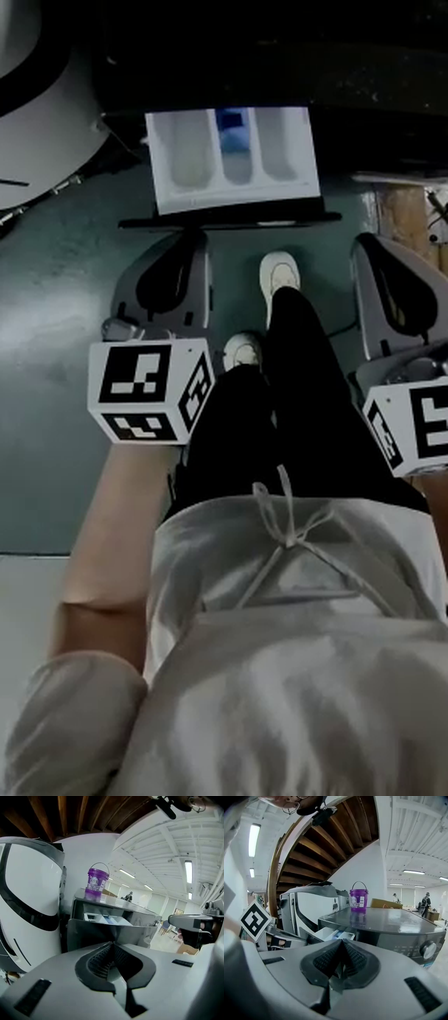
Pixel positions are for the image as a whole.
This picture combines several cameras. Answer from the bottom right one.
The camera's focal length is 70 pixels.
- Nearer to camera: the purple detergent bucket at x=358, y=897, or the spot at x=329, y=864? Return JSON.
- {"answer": "purple detergent bucket at x=358, y=897"}
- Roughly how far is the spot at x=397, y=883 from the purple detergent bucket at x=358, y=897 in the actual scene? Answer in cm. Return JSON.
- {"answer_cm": 532}
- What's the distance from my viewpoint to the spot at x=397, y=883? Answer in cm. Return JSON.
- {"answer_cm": 332}
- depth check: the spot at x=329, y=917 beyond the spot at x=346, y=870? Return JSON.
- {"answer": false}
